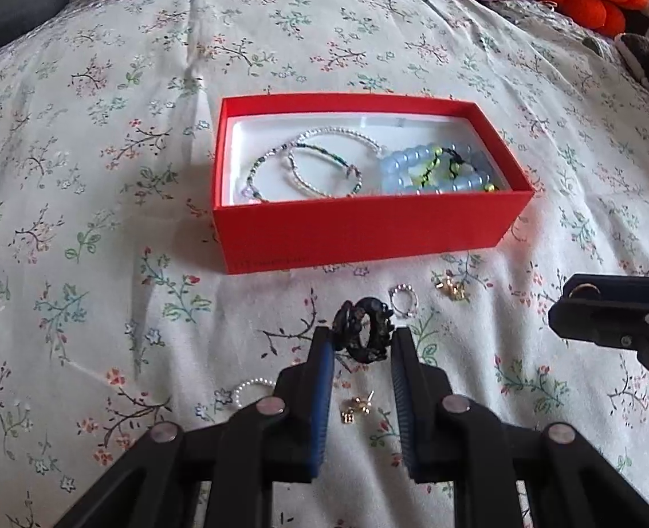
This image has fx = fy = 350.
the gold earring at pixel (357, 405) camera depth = 6.5 in
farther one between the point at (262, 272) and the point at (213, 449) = the point at (262, 272)
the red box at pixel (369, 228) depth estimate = 7.2 in
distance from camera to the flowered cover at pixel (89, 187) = 8.5 in
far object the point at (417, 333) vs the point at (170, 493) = the point at (417, 333)
